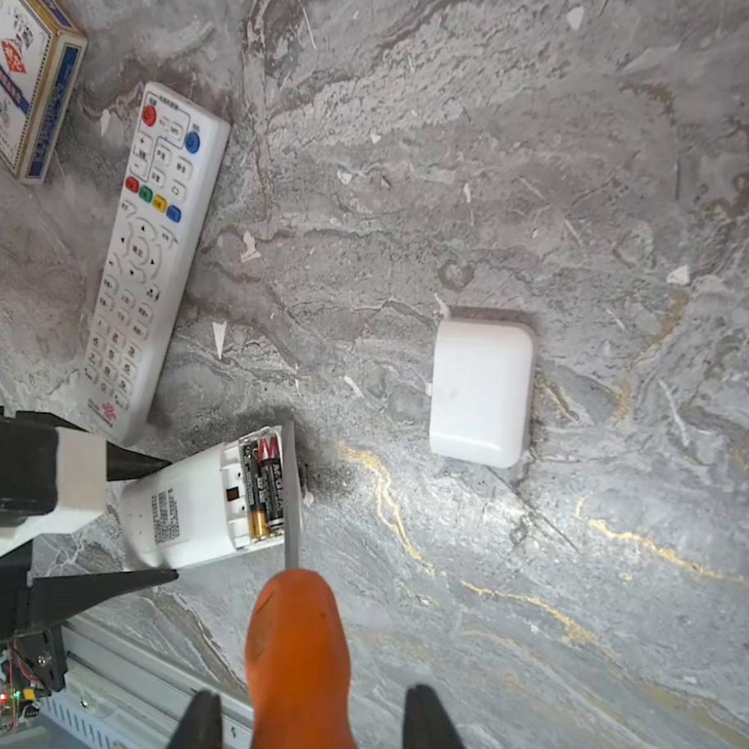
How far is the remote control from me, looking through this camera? 10.2 inches
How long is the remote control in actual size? 6.9 inches
